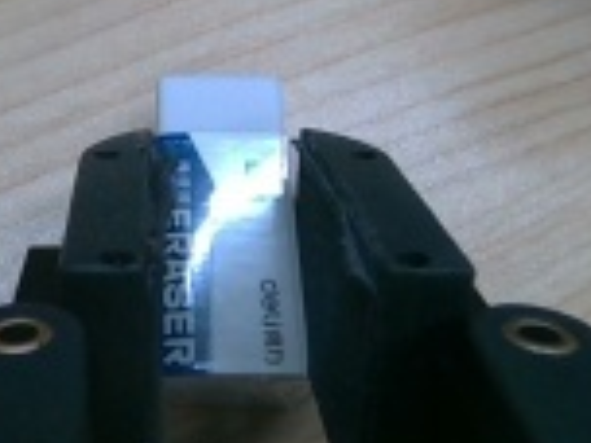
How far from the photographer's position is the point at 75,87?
12.4 cm

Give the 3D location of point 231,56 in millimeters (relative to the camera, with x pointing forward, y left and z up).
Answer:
(131, 10, 26)

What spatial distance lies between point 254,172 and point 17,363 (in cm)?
4.2

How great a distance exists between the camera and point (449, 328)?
7.7cm

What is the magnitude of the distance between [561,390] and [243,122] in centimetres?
4.9

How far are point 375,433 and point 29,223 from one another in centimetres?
5.8

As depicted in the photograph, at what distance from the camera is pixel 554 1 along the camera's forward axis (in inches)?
5.74

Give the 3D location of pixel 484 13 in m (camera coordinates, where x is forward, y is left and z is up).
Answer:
(0.143, -0.030, 0.034)

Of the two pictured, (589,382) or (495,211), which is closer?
(589,382)

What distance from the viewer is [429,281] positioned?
0.076 metres

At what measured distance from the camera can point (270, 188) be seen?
0.325 feet

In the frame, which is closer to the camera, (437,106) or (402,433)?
(402,433)

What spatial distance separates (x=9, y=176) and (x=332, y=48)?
2.14 inches

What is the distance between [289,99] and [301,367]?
0.050m

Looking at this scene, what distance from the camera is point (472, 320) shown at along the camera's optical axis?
0.076 meters

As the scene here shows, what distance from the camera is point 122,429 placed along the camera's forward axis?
77 mm

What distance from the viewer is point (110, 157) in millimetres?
93

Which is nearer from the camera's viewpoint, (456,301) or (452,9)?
(456,301)

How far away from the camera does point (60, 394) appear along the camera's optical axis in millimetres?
62

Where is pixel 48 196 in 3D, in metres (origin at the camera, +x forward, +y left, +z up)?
(0.115, 0.035, 0.003)

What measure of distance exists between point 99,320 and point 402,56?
0.258ft
